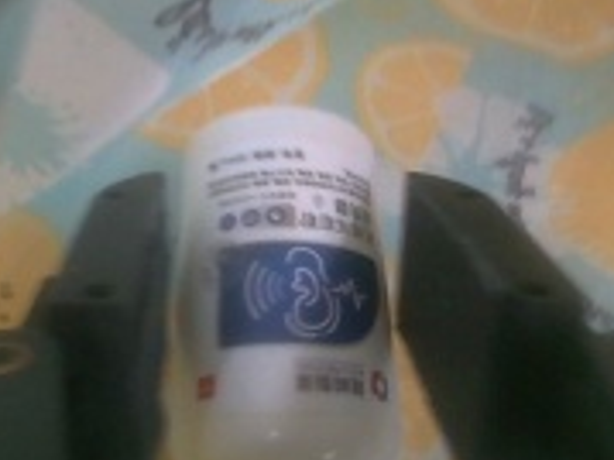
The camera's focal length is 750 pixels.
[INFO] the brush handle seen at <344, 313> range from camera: not in view
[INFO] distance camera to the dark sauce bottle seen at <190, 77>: no dark sauce bottle in this image
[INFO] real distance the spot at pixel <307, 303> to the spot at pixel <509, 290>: 0.9 inches
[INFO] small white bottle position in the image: <289, 307>
